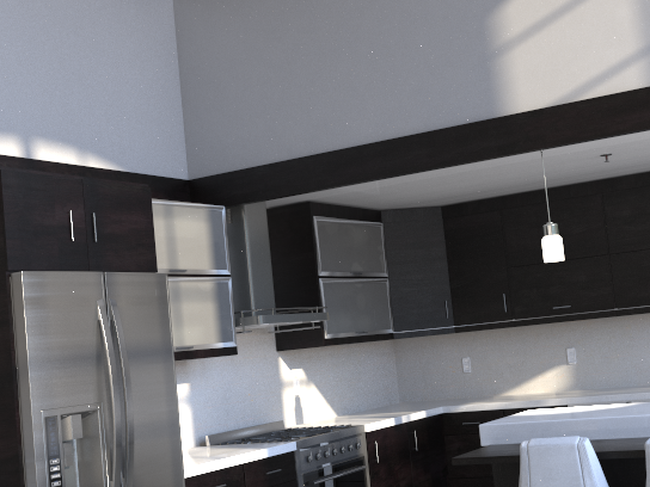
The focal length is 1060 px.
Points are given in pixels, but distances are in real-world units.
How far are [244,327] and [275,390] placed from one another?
3.22 feet

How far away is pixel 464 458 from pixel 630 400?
102 inches

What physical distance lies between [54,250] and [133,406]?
74 cm

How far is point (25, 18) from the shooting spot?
5269mm

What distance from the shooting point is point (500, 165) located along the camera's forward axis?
19.5 ft

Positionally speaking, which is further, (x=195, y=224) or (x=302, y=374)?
(x=302, y=374)

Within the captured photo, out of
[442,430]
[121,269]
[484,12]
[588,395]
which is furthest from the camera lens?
[442,430]

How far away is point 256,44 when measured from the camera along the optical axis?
5956 millimetres

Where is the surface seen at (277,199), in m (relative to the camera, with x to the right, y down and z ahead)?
(-0.29, -0.27, 6.50)

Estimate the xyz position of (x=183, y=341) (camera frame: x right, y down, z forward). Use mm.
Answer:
(-712, 498, 5404)

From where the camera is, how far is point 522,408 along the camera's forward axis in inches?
268

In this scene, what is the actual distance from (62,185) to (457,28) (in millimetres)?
2117

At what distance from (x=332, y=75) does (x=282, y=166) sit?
563mm

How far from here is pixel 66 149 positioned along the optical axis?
5380 millimetres

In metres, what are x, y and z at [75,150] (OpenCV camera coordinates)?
(-1.25, -0.47, 5.44)

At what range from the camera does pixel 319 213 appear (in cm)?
671

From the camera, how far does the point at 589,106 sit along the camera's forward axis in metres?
4.91

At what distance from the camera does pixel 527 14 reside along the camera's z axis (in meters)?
5.12

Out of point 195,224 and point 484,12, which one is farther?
point 195,224

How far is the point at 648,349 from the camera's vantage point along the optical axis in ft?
23.1

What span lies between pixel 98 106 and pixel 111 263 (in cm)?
128

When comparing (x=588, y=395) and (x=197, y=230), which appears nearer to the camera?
(x=197, y=230)

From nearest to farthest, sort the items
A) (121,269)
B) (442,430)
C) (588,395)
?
(121,269), (588,395), (442,430)
